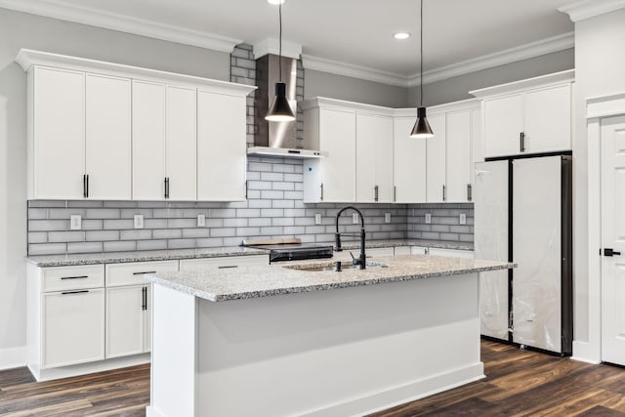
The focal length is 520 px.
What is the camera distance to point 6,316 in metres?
4.09

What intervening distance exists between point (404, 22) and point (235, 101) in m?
1.69

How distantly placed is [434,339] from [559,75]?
257cm

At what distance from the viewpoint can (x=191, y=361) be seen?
2.57 metres

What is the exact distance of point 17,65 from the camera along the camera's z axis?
4145mm

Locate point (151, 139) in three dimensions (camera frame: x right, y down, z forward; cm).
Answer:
(-135, -58, 439)

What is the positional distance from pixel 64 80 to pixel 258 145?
183 cm

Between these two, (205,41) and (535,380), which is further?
(205,41)

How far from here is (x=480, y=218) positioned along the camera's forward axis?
4.96 m

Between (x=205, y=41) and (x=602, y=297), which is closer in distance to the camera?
(x=602, y=297)

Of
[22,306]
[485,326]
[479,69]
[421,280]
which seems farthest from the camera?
[479,69]

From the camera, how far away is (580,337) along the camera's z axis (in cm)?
433

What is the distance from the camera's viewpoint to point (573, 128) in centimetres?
441

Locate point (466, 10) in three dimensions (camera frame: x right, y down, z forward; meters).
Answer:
(1.29, -1.66, 4.38)

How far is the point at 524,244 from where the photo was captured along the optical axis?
4.64 m

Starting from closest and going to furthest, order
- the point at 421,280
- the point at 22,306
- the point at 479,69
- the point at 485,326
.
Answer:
the point at 421,280 < the point at 22,306 < the point at 485,326 < the point at 479,69

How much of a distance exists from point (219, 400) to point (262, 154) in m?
2.99

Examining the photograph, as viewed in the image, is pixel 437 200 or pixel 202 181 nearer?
pixel 202 181

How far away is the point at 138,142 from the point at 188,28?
1.24m

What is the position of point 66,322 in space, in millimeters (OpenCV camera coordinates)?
(-1806, 840, 3846)

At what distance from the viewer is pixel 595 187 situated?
13.8 feet

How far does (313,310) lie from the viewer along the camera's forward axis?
2.98m

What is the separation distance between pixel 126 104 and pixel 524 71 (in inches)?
155
